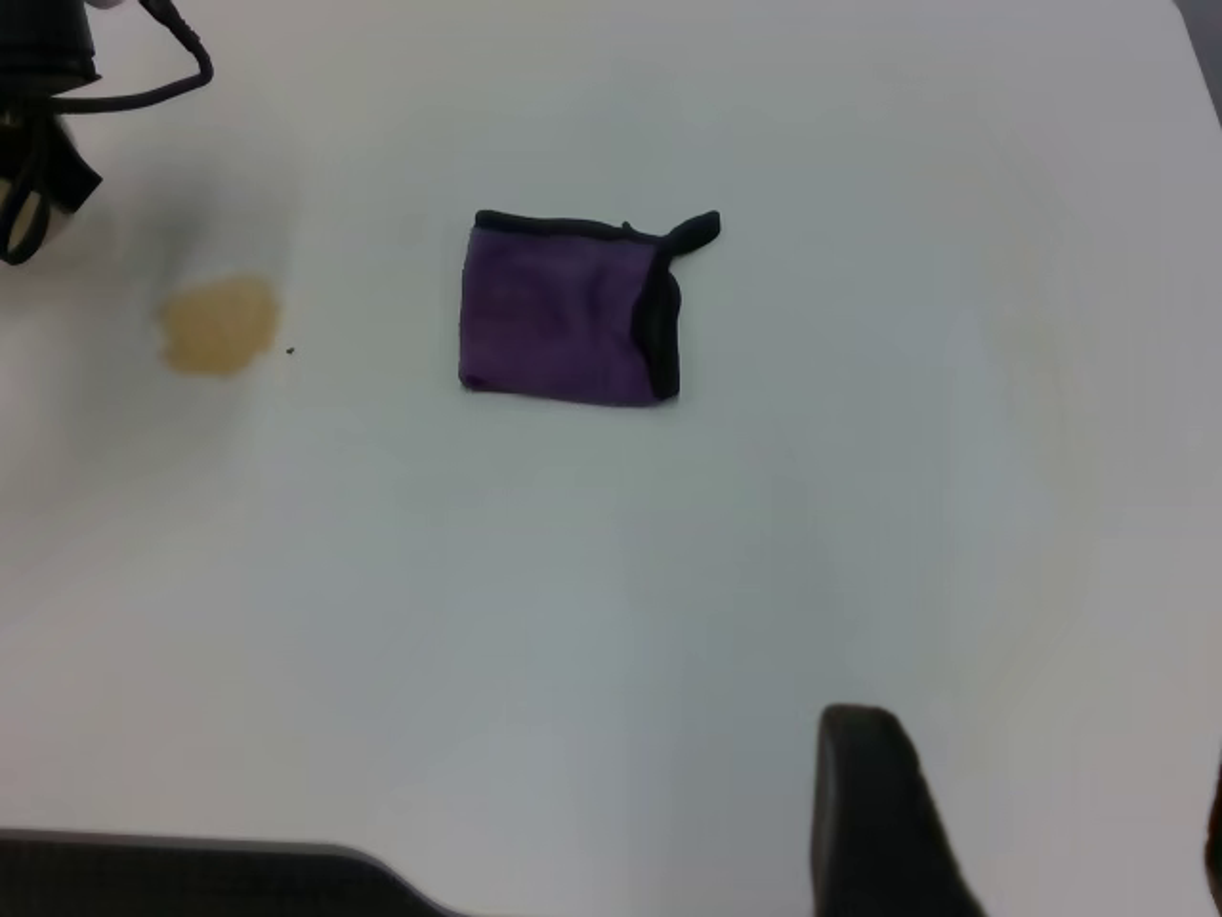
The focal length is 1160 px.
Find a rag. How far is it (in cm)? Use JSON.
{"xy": [564, 312], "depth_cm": 60.2}
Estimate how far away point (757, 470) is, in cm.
56.6
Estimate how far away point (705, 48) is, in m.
0.720
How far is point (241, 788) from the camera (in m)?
0.483
